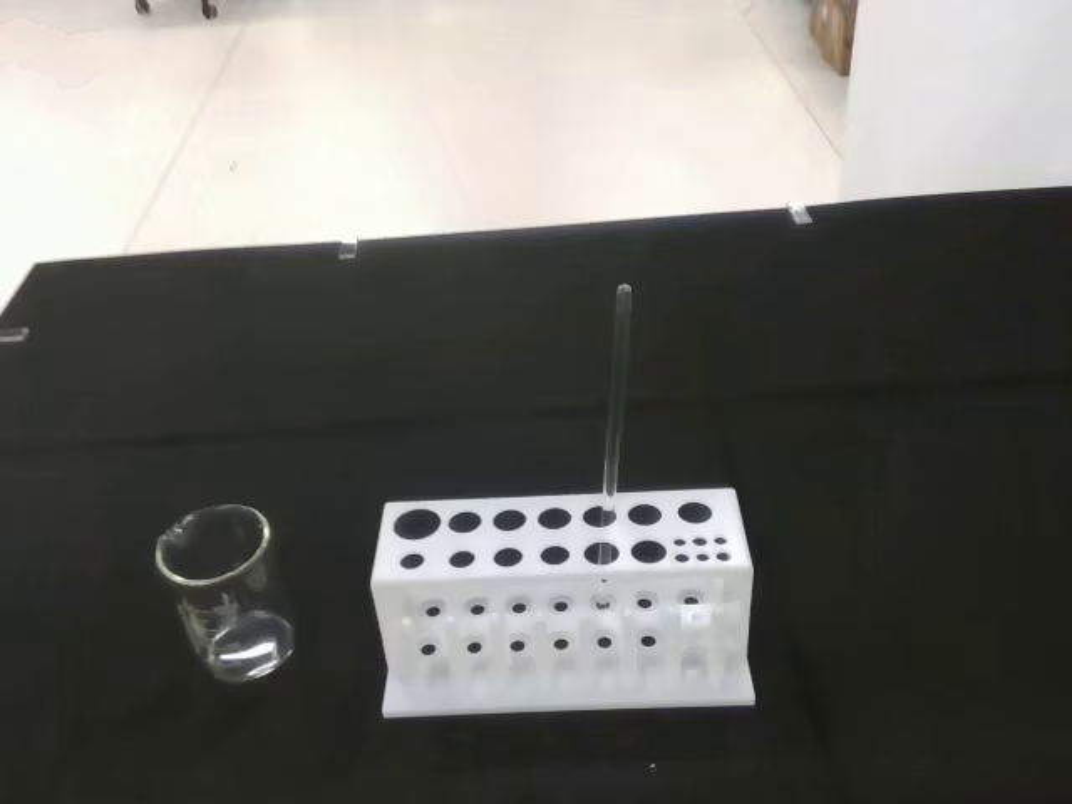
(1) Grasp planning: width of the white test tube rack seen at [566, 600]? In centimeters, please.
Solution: ~13.2 centimeters
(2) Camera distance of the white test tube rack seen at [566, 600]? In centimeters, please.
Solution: ~62.2 centimeters
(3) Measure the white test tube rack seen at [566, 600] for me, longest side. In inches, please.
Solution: ~9.0 inches
